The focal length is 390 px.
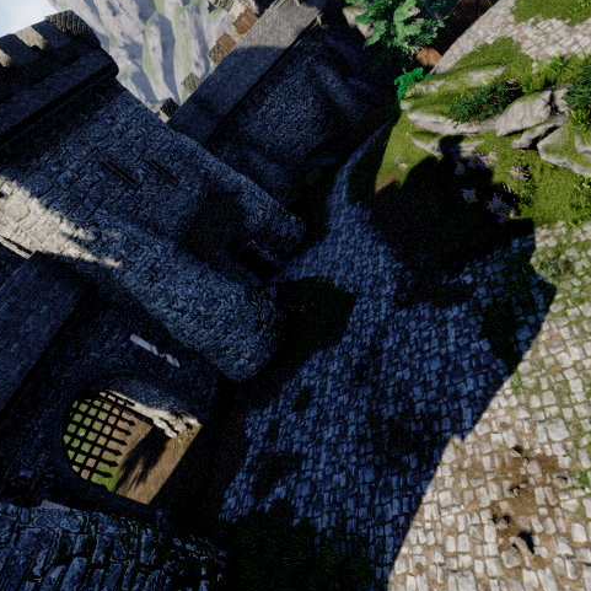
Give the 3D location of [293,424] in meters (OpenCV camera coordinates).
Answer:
(-0.05, 5.12, 16.38)

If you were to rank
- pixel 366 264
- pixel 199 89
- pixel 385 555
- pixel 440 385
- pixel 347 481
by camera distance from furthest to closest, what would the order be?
pixel 199 89 > pixel 366 264 > pixel 347 481 > pixel 440 385 > pixel 385 555

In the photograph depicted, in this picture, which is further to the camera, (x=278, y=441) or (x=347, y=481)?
(x=278, y=441)

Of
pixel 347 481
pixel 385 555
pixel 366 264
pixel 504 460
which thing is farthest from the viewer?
pixel 366 264

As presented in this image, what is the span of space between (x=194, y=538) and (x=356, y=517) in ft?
21.6

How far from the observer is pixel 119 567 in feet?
40.8

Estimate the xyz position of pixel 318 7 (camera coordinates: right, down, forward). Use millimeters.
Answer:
(1693, -20629, 26401)

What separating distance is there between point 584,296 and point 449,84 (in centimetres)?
1267

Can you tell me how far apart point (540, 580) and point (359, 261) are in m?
13.7

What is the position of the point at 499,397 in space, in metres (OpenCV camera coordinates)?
(5.45, 2.68, 10.46)

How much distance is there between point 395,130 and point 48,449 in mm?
23209

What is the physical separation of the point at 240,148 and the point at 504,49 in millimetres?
18783

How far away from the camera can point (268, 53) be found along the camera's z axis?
87.8ft

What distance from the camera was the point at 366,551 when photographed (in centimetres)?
1124

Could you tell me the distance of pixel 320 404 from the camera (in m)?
15.9

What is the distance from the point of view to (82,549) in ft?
40.0

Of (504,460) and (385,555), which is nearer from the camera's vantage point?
(504,460)

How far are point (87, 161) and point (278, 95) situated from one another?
16.3m

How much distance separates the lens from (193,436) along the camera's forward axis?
2212cm

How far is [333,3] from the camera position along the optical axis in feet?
90.6

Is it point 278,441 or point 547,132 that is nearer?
point 547,132

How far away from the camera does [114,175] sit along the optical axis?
60.7ft

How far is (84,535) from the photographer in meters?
12.4
